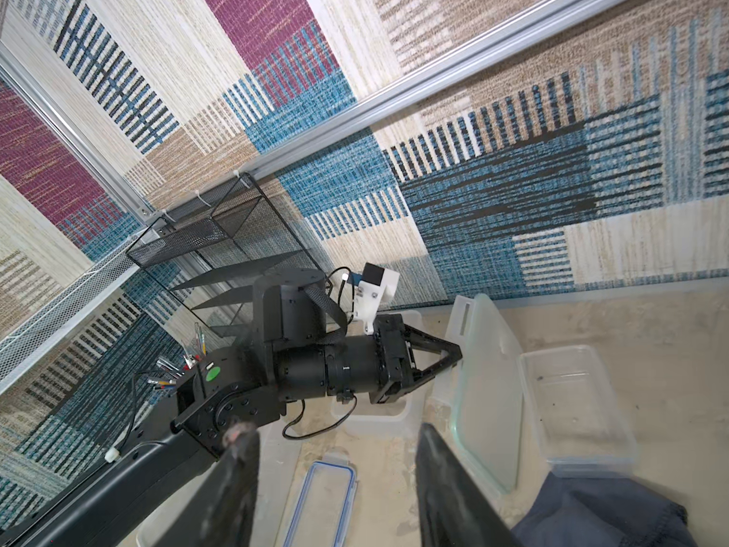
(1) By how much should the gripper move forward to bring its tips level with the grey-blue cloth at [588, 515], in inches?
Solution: 4.5
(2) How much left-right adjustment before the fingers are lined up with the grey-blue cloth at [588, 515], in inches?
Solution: 9.3 to the right
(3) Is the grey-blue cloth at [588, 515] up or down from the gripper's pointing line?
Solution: down
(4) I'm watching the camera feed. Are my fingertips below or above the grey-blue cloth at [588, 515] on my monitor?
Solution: above
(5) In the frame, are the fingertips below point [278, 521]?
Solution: no
